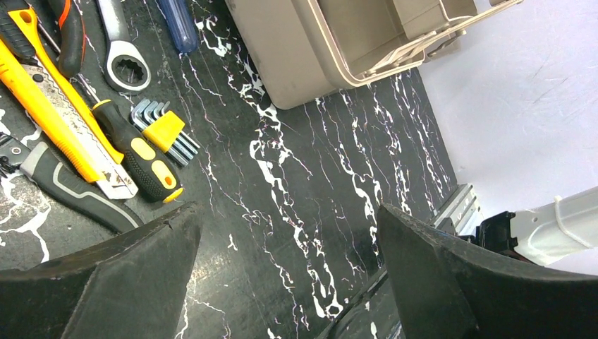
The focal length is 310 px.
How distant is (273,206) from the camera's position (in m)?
0.317

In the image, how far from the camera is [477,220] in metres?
0.722

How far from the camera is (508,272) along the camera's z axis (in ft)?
0.214

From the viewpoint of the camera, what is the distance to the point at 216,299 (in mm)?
252

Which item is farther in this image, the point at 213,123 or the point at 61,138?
the point at 213,123

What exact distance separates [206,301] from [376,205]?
28.4 centimetres

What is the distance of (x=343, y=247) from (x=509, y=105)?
1.762ft

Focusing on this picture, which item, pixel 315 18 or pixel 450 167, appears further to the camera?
pixel 450 167

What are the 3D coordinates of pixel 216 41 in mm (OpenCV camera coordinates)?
(-80, -135, 312)

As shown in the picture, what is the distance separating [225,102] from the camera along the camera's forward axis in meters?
0.303

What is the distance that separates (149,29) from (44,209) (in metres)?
0.169

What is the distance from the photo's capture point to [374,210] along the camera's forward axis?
17.38 inches

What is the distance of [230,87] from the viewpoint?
0.311 m

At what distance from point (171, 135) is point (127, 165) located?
45mm

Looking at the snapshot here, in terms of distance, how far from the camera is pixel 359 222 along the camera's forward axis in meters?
0.411

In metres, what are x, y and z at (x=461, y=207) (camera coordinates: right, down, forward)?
(0.374, 0.079, 0.673)

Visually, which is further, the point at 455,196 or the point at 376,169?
the point at 455,196
